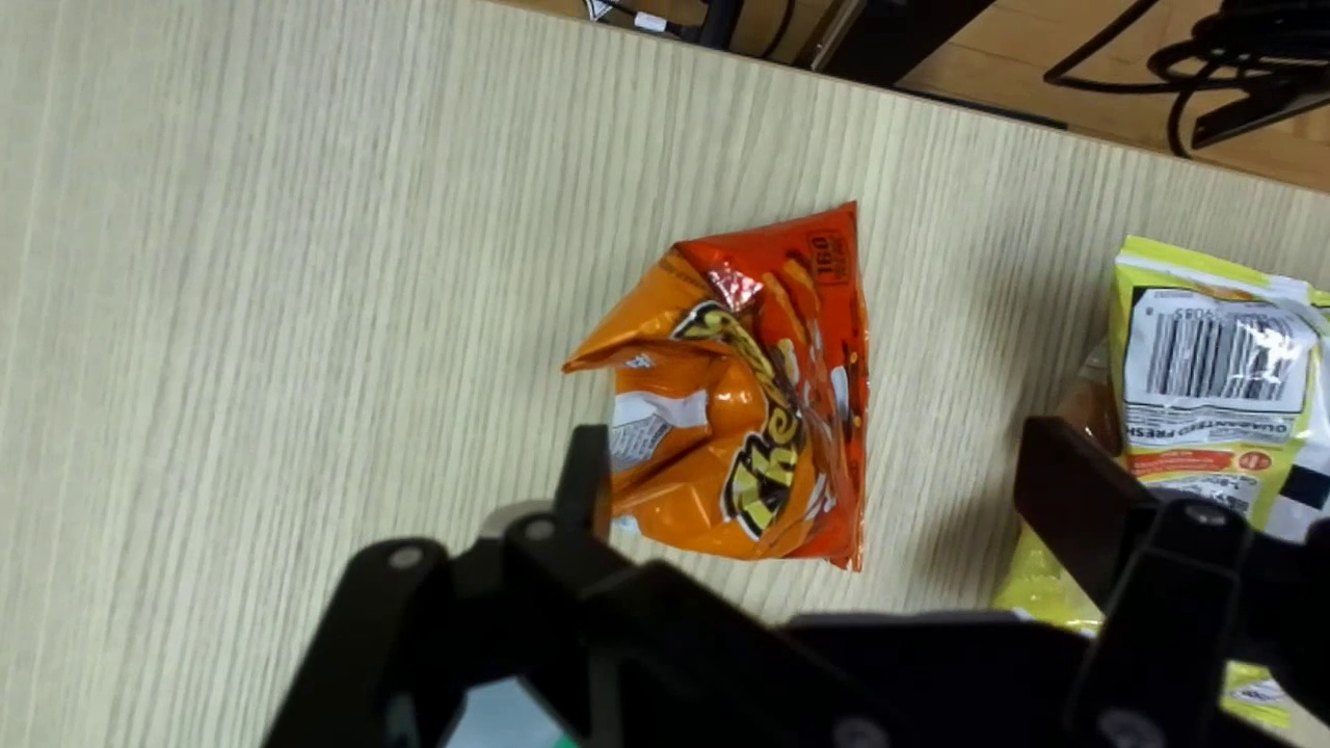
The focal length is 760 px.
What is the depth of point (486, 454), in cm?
25.2
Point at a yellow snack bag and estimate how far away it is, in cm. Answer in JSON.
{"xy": [1217, 363], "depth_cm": 20.2}
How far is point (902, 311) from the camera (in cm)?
25.6
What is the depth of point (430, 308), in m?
0.247
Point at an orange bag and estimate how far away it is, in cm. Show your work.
Location: (747, 404)
Edges: (711, 236), (722, 557)
Apparent size = sqrt((722 - 711)**2 + (557 - 236)**2) = 321 px
Actual size ~ 8.7 cm
Distance = focal length * actual size / apparent size = 760 * 8.7 / 321 = 20.6 cm
